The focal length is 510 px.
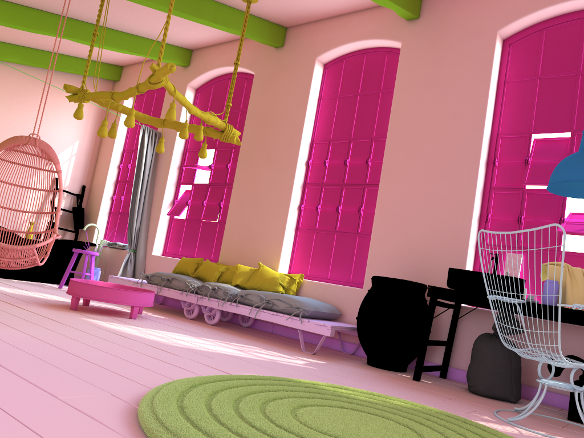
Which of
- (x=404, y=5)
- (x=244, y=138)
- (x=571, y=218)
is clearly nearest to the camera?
(x=571, y=218)

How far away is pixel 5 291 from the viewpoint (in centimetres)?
558

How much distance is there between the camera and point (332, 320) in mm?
5625

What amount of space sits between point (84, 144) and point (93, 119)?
502 mm

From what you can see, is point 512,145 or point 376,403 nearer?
point 376,403

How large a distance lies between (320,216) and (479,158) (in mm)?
2074

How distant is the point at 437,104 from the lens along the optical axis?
5.43 meters

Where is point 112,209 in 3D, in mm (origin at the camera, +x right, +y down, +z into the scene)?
(-3290, -279, 9248)

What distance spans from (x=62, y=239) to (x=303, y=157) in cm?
510

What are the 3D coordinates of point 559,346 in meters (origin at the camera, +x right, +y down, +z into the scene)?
(1.58, 0.72, 2.99)

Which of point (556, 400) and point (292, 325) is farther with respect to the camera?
point (292, 325)

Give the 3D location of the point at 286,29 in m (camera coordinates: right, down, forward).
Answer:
(-0.08, -2.73, 7.07)

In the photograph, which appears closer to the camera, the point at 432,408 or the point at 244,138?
the point at 432,408

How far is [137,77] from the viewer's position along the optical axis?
9239 millimetres

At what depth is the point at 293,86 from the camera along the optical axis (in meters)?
6.79

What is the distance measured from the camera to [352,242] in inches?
236

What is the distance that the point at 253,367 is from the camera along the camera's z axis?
356cm

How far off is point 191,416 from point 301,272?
4.44m

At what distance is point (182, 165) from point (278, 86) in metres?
2.23

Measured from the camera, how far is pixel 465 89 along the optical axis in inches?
207

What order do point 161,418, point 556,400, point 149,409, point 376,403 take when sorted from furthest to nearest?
1. point 556,400
2. point 376,403
3. point 149,409
4. point 161,418

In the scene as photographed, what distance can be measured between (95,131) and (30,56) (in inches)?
65.4

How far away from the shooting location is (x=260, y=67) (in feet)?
23.8
